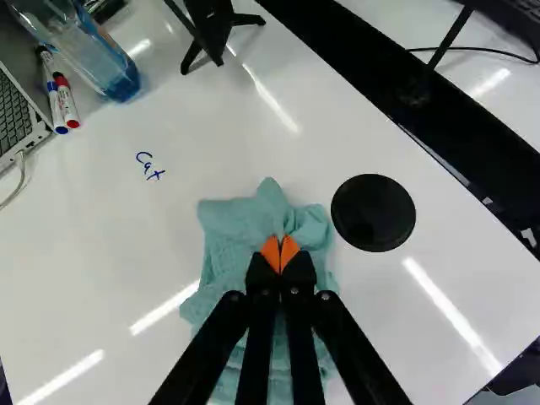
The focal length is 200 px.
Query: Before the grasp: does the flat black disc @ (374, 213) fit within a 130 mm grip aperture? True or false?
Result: true
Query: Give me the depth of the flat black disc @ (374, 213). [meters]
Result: That's 0.22 m.
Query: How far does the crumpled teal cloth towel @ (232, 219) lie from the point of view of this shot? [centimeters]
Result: The crumpled teal cloth towel @ (232, 219) sits about 20 cm away.
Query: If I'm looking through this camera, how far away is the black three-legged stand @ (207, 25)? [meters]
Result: 0.22 m, roughly.
